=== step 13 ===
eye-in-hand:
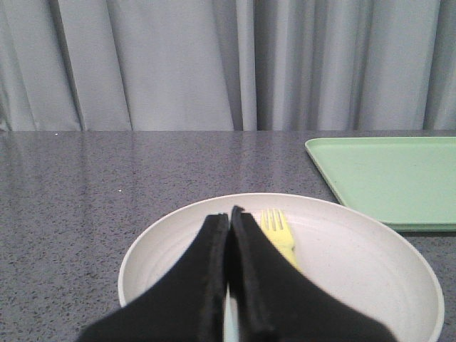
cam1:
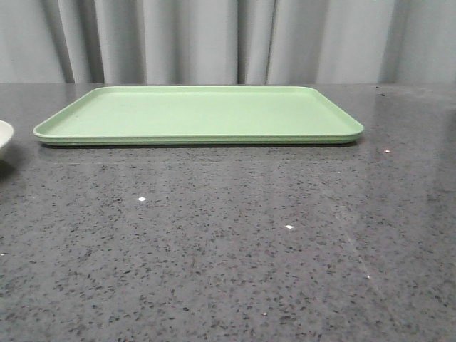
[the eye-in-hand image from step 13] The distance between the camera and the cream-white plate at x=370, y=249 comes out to 11 in.
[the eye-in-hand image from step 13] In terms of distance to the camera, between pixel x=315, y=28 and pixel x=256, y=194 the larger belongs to pixel x=315, y=28.
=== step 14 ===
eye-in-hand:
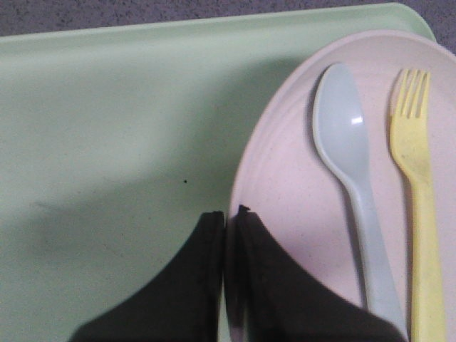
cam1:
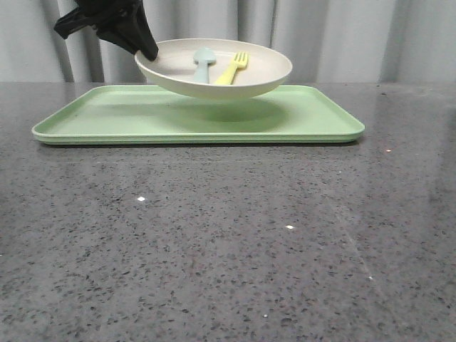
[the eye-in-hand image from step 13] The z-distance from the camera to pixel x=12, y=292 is 10 in.
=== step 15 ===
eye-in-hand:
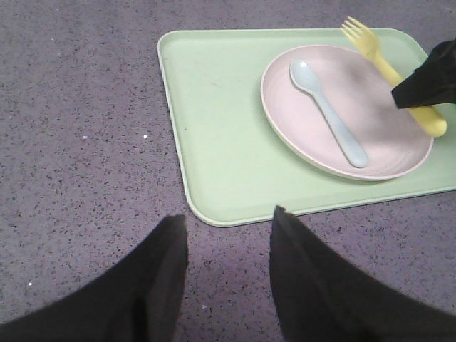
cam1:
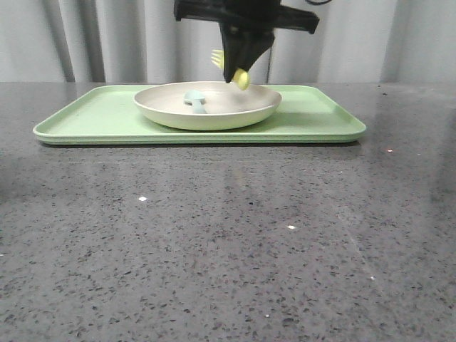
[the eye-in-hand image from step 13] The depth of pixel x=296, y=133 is 25 in.
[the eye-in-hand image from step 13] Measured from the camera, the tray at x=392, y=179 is 17 in away.
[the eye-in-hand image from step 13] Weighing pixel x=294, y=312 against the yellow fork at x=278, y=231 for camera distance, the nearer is pixel x=294, y=312.
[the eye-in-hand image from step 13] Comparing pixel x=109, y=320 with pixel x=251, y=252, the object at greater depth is pixel x=251, y=252.
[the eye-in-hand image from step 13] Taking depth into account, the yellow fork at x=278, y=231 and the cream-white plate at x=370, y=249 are 3 in apart.
